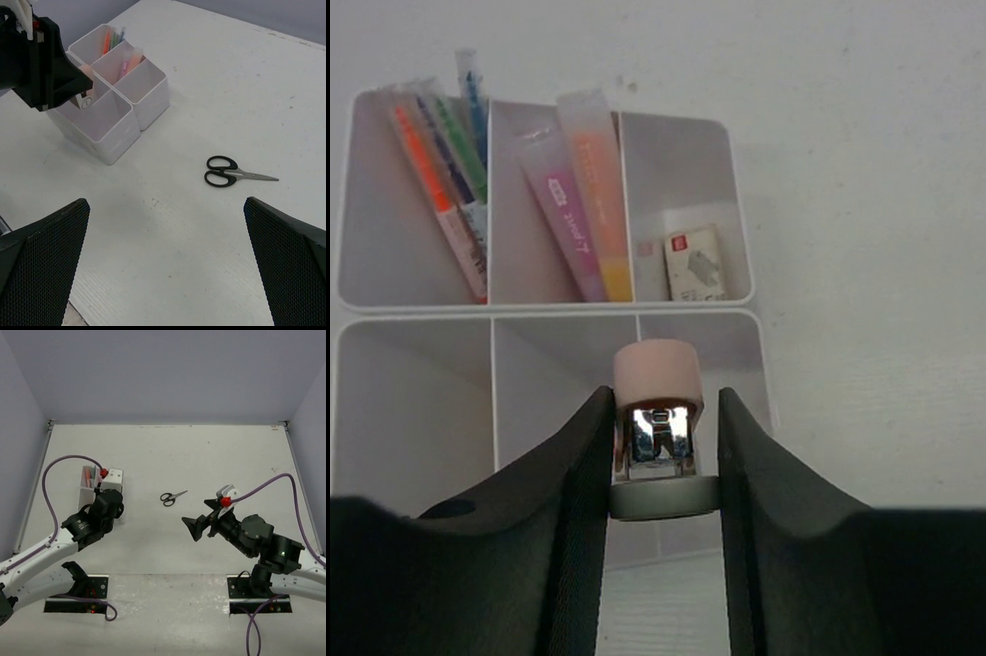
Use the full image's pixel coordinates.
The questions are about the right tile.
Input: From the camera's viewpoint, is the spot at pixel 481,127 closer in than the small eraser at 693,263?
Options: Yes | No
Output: Yes
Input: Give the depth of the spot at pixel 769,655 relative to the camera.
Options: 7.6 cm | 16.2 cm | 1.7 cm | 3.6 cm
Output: 7.6 cm
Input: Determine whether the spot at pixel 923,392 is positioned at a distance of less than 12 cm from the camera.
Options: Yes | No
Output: No
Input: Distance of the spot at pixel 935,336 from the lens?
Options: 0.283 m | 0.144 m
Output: 0.283 m
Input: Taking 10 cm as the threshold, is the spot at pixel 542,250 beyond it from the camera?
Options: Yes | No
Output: Yes
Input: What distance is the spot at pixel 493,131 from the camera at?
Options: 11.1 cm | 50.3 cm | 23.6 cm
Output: 23.6 cm
